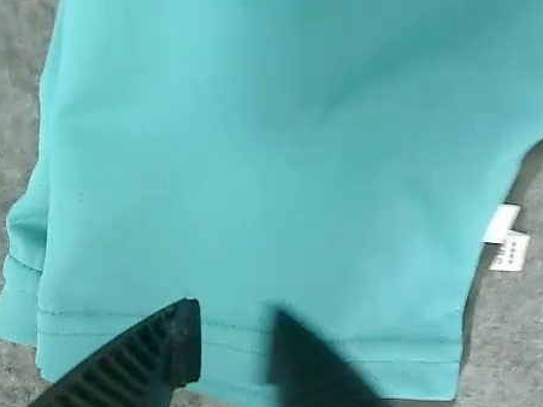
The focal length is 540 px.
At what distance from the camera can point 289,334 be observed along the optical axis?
0.393 feet

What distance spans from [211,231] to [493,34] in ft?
0.33

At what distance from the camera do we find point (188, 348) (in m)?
0.12

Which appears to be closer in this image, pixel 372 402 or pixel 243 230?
pixel 372 402

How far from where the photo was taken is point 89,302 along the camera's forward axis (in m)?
0.18

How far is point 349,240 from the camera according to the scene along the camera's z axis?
0.17 m

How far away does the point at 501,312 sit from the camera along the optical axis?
0.23 meters

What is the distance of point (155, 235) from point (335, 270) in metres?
0.06

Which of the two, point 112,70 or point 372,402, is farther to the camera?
point 112,70

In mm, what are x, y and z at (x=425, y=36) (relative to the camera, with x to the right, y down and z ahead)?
(45, -49, 165)

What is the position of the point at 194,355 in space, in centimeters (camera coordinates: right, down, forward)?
(-1.7, 3.5, 12.1)

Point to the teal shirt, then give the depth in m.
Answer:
[324, 121], 0.168 m

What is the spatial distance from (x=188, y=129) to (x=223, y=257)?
0.04m

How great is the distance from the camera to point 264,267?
17.1 cm

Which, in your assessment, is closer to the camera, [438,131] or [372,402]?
[372,402]

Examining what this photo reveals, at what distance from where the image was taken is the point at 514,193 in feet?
0.68

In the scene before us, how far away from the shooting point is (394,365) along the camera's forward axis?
18.8cm

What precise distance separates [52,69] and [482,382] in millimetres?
209
